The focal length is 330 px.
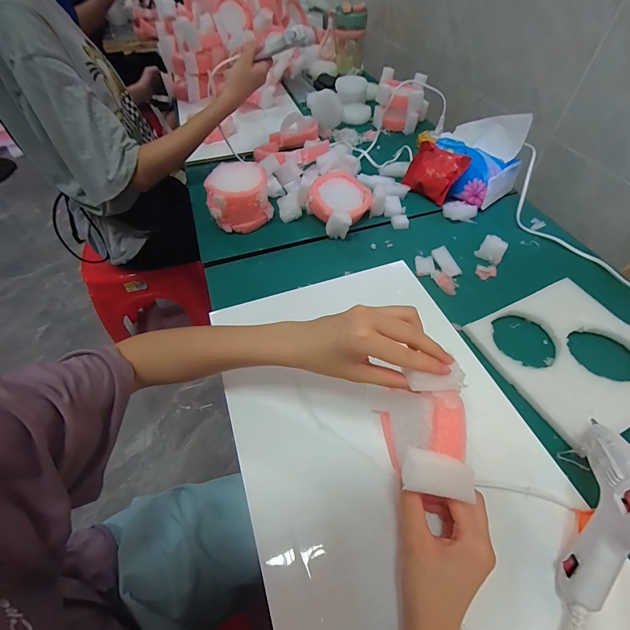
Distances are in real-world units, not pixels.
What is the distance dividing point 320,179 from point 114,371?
0.429m

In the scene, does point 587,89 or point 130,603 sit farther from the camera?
point 587,89

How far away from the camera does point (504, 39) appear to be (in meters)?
0.752

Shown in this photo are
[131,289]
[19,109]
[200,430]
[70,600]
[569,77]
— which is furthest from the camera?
[200,430]

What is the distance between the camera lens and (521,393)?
376 millimetres

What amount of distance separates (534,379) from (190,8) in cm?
119.9

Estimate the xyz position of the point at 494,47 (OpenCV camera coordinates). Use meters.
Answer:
(0.422, -0.629, 0.774)

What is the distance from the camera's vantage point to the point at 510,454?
1.100 ft

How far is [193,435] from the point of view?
1088 mm

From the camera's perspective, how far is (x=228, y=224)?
1.807ft

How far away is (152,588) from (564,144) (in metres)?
0.990

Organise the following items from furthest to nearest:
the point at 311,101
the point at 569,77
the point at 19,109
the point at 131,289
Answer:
the point at 131,289, the point at 311,101, the point at 569,77, the point at 19,109

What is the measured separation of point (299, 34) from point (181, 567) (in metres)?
0.785

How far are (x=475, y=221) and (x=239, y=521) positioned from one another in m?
0.590

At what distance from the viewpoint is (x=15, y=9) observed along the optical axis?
0.475m

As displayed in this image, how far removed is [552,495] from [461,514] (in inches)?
4.92

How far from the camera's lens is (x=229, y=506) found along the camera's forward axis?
1.433 ft

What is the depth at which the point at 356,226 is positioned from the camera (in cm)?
56.6

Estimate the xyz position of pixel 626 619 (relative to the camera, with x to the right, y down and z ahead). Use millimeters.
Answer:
(241, 236, 255)

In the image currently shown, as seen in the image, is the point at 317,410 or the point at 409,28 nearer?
the point at 317,410

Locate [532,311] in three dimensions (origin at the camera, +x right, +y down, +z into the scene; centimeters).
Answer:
(28.7, -0.5, 43.4)

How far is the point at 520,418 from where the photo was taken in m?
0.373

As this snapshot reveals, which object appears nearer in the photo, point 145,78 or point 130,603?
point 130,603
